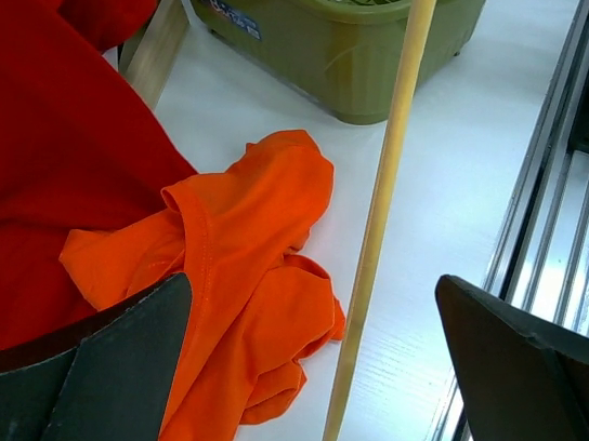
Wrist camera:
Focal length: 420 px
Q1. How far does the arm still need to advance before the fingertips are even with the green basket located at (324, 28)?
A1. 11.8 inches

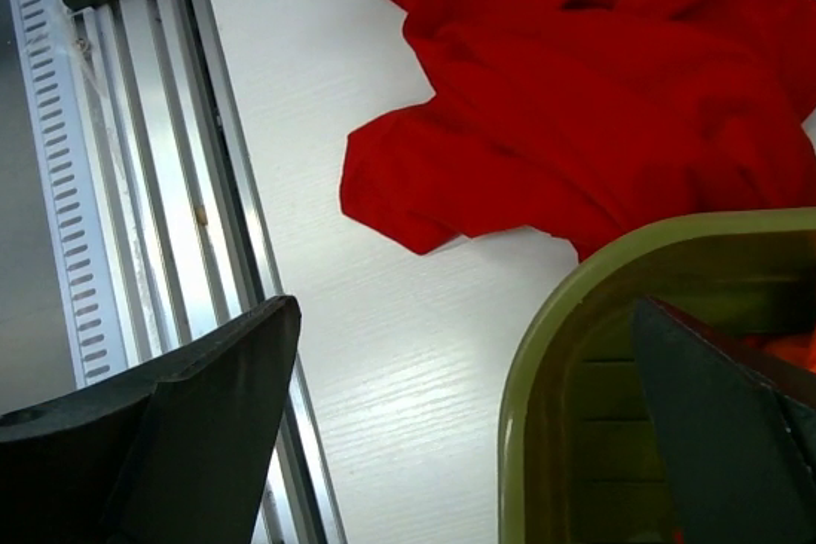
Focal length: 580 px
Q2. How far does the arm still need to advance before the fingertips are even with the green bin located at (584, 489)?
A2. 0.6 inches

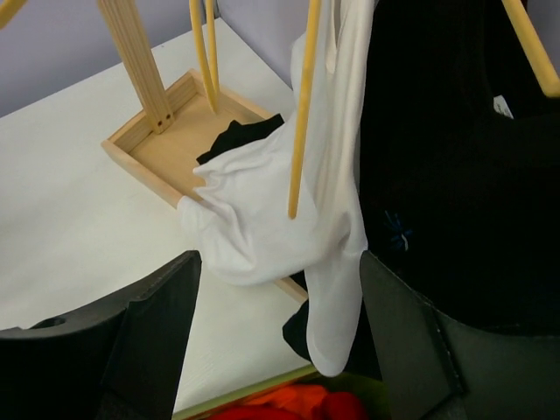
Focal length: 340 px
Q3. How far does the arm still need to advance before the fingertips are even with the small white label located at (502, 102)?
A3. 4.8 inches

